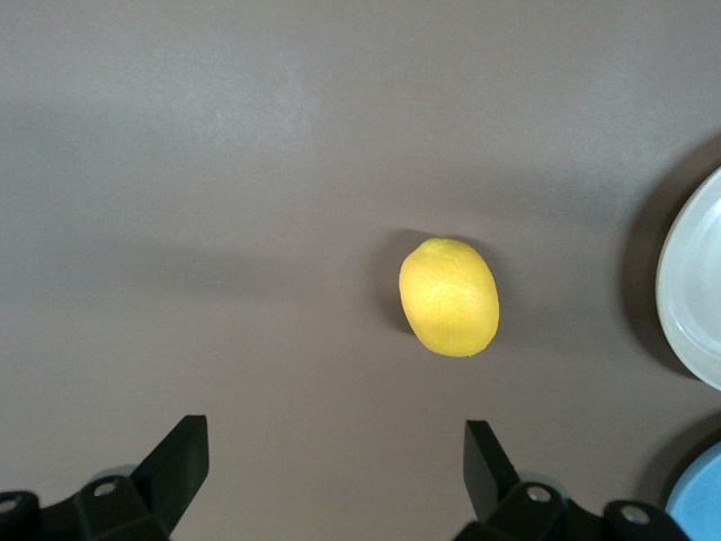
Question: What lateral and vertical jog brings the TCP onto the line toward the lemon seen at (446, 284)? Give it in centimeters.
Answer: right: 6.0 cm / up: 4.7 cm

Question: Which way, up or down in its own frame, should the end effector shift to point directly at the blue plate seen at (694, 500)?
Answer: down

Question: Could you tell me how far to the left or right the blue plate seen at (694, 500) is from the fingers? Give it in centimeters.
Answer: right: 27.9 cm

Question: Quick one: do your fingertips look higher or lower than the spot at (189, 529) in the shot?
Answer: higher

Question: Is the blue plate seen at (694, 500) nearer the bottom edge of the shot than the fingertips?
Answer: yes

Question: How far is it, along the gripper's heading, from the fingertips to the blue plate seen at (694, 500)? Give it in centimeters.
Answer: 17.8 cm

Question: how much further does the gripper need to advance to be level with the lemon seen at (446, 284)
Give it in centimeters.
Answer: 10.7 cm

